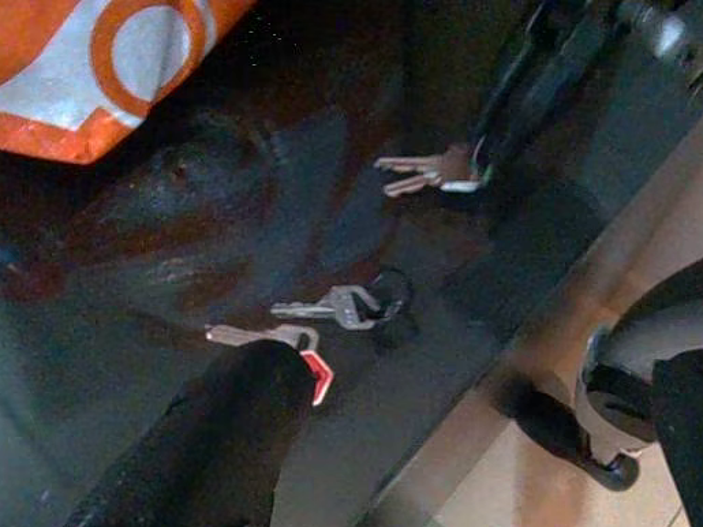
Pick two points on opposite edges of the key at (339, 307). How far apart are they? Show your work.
True size ~ 4.6 cm
Edge pixels: (272, 307), (380, 307)
Size in the image = 380 - 272 = 108 px
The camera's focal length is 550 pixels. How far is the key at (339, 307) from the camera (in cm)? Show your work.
Depth = focal length * true size / size in the image = 550 * 4.6 / 108 = 23.4 cm
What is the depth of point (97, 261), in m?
0.246
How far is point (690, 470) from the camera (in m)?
0.088
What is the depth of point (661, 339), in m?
0.369
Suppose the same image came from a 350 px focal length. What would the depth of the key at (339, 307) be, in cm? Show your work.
Depth = focal length * true size / size in the image = 350 * 4.6 / 108 = 14.9 cm
